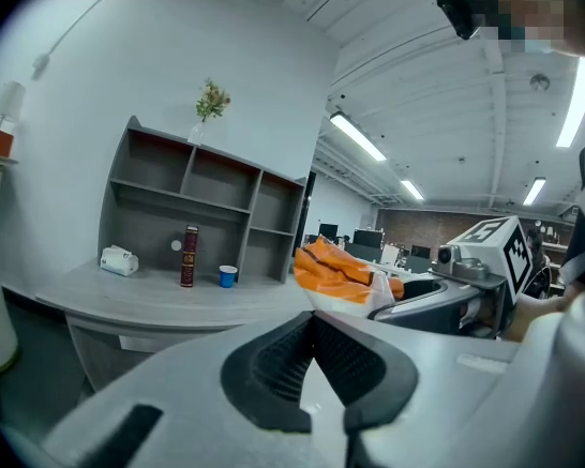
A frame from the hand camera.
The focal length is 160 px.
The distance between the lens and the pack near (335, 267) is 6 inches.
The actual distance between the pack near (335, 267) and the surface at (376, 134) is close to 116 inches.
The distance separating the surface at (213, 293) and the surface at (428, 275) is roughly 26 inches.
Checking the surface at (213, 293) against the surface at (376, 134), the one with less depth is the surface at (213, 293).
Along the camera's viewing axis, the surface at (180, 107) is 24 inches out.
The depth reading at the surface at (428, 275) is 6 inches.
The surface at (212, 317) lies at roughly 17 inches from the camera.
